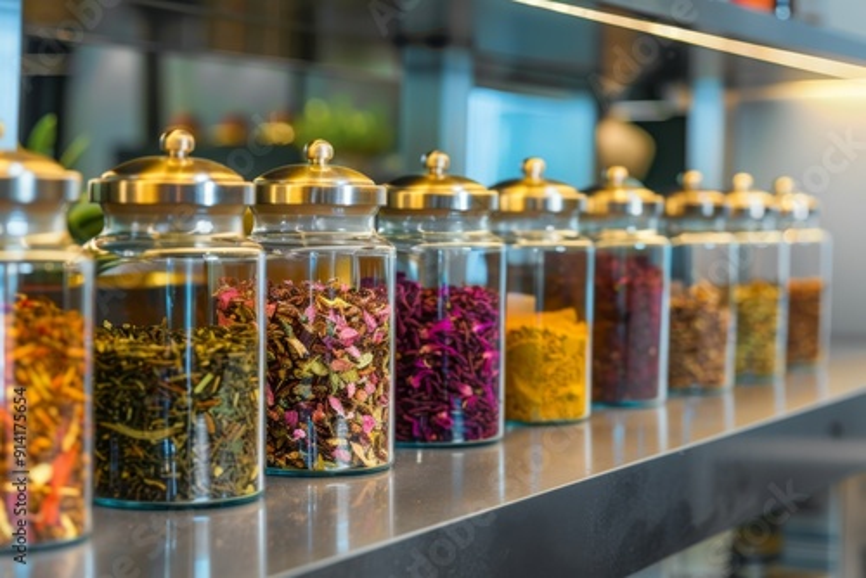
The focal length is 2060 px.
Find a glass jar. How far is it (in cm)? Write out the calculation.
Position in the image: (177, 334)
Endpoints: (174, 130), (180, 504)
Apparent size = √((180 - 174)² + (504 - 130)²) = 374 px
Physical size ≈ 22.2 cm
Distance = focal length · physical size / apparent size = 2060 · 22.2 / 374 = 122.3 cm
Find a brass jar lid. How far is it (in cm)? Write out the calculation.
Position in the image: (172, 179)
Endpoints: (90, 180), (252, 184)
Apparent size = √((252 - 90)² + (184 - 180)²) = 162 px
Physical size ≈ 9.5 cm
Distance = focal length · physical size / apparent size = 2060 · 9.5 / 162 = 120.8 cm
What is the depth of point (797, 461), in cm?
171.5
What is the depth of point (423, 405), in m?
1.46
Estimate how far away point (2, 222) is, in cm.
110.4
